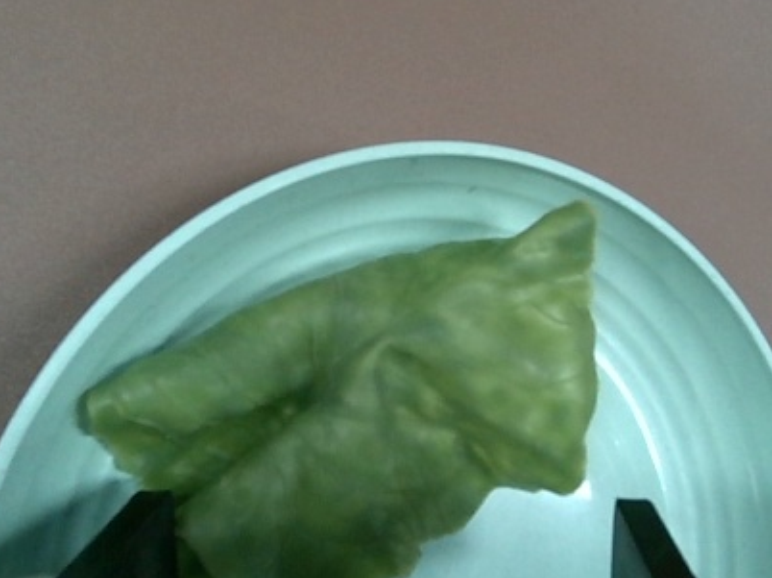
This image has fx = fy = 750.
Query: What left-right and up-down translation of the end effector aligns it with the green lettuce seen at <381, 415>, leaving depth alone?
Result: left 0.2 cm, up 2.9 cm
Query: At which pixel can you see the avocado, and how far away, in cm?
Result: No avocado in view, so I can't say.
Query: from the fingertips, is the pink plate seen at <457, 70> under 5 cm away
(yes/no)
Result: I can't answer that: there isn't a pink plate in the photo.
